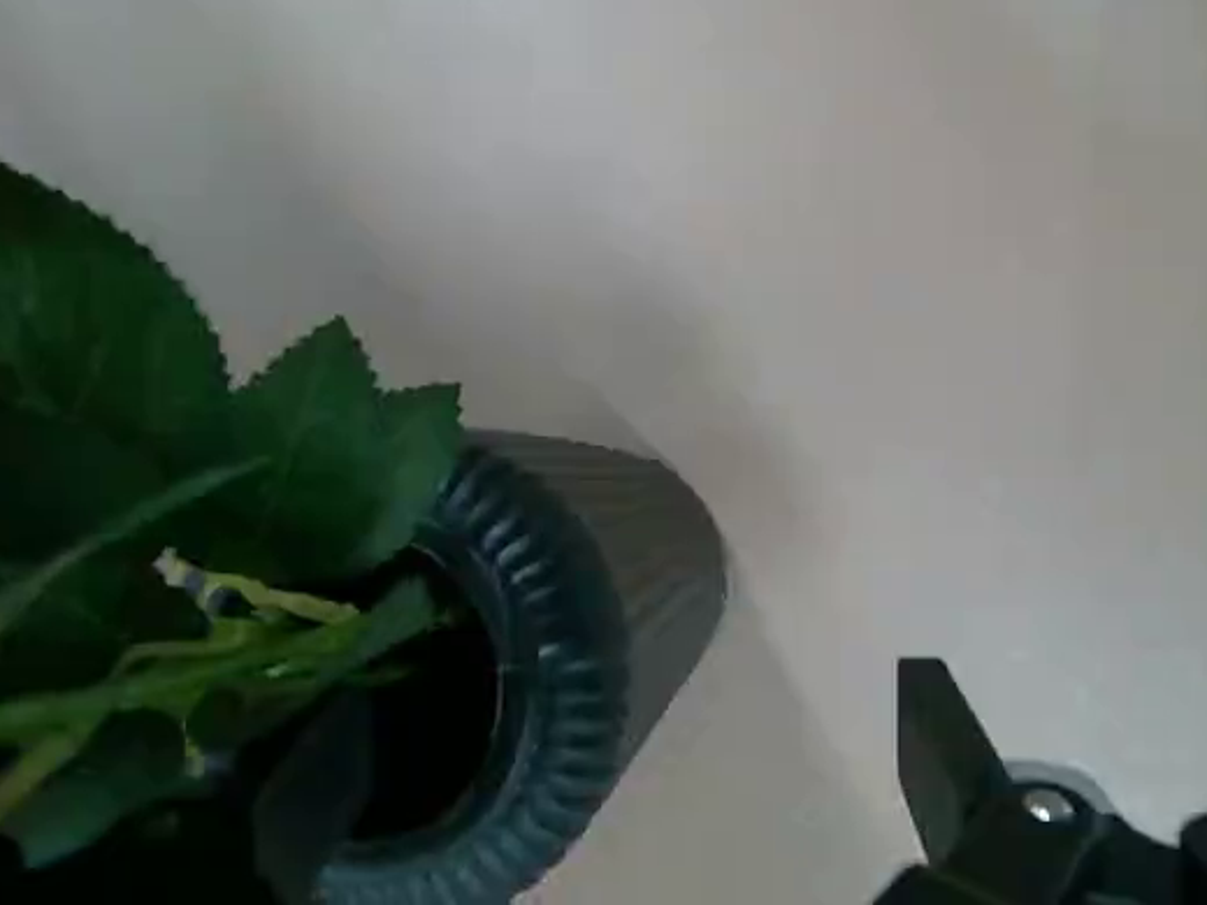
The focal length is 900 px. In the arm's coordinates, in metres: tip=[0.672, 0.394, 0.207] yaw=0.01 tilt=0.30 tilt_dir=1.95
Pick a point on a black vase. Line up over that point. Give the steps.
Black vase: at (581, 551)
Spot straight below the gripper: (724, 578)
Error right in the image ~ -0.017 m
Error up in the image ~ 0.018 m
Image right, in the arm's axes = (cos(yaw), sin(yaw)) = (cos(0.01), sin(0.01)) = (1.000, 0.010)
Image up, in the arm's axes = (-sin(yaw), cos(yaw)) = (-0.010, 1.000)
Move = error right * image right + error up * image up = -0.017 * (1.000, 0.010) + 0.018 * (-0.010, 1.000) = (-0.017, 0.018) m
New position = tip + move = (0.672, 0.394) + (-0.017, 0.018) = (0.655, 0.412) m
Length of the move = sqrt((-0.017)**2 + 0.018**2) = 0.025 m
Lined up before the move (within 0.02 m)? 0.025 >= 0.02, so no
